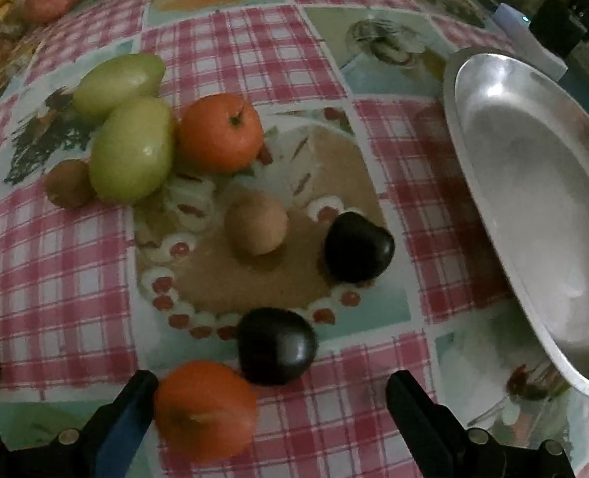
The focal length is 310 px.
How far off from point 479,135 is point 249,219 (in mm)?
154

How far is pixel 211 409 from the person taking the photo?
0.255 ft

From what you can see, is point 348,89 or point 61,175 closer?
point 61,175

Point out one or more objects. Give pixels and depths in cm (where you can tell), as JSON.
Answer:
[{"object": "metal plate", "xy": [560, 226]}, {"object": "kiwi", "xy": [255, 222], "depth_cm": 10.9}, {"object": "blurred orange", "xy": [205, 412], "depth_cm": 7.7}]

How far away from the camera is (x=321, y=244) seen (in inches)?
5.10

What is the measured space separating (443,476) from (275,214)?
0.10 metres

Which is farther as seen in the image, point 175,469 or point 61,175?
point 61,175

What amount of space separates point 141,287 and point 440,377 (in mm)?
137

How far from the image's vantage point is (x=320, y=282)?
124 mm

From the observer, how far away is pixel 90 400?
9.9 cm

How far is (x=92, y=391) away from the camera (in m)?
0.10

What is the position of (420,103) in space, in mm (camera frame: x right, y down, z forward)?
(78, -86, 164)

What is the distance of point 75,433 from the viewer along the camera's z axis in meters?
0.06

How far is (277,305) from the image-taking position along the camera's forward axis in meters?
0.12

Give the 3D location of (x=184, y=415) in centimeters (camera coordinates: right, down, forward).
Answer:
(-3.3, 5.3, 7.7)

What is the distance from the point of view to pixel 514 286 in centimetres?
9.5

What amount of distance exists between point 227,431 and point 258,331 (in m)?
0.04

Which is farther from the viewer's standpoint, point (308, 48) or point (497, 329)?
point (308, 48)
